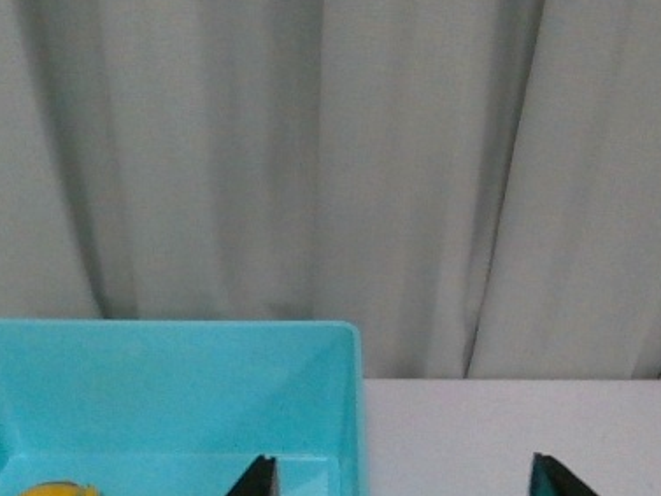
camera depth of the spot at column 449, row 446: 47.8 centimeters
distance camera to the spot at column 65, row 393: 43.4 centimeters
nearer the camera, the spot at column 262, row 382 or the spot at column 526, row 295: the spot at column 262, row 382
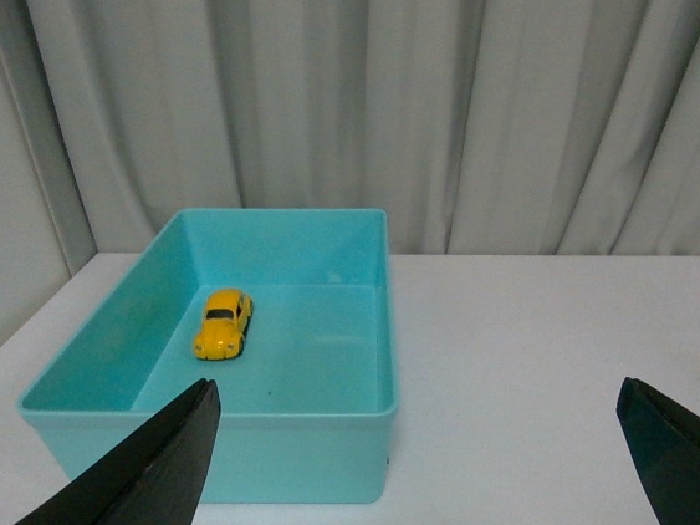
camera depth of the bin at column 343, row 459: 32.6 centimeters
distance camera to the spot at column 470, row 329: 55.3 centimeters
